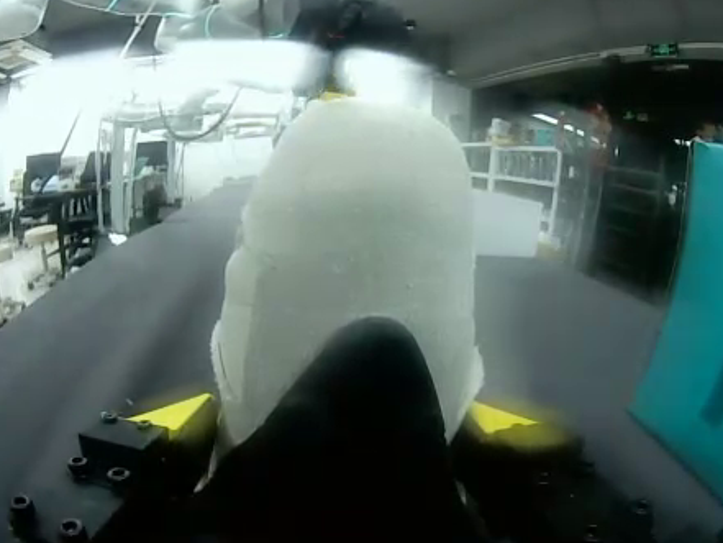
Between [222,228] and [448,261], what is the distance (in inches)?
21.38

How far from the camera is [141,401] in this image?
0.422 feet

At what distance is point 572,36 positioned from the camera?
2.575m

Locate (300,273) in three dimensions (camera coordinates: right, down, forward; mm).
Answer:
(-12, 0, 68)

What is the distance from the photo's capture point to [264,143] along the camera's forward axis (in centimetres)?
379.8

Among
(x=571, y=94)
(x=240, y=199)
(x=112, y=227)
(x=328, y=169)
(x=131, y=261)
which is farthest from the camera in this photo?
(x=571, y=94)

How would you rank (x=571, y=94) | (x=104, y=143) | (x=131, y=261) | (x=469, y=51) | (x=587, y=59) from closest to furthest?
(x=131, y=261)
(x=104, y=143)
(x=587, y=59)
(x=571, y=94)
(x=469, y=51)

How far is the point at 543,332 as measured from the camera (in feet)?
0.832

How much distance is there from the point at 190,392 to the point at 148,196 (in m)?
3.896

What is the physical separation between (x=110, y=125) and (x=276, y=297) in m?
2.174

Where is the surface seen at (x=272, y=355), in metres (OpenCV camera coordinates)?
(-0.019, 0.018, 0.070)

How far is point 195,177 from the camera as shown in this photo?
3.542 m

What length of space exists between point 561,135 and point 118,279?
144.28 inches

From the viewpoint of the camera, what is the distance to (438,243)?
0.070 meters

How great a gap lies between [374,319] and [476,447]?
0.049 meters

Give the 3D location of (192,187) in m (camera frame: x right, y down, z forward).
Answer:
(-1.926, -0.976, 3.569)

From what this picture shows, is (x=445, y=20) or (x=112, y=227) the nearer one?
(x=112, y=227)

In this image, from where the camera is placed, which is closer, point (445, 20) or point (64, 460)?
point (64, 460)

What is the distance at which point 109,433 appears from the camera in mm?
57

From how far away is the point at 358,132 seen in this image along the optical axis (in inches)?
2.62

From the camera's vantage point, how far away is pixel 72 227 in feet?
6.856

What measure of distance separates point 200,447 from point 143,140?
4.043 m

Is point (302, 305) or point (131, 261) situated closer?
point (302, 305)
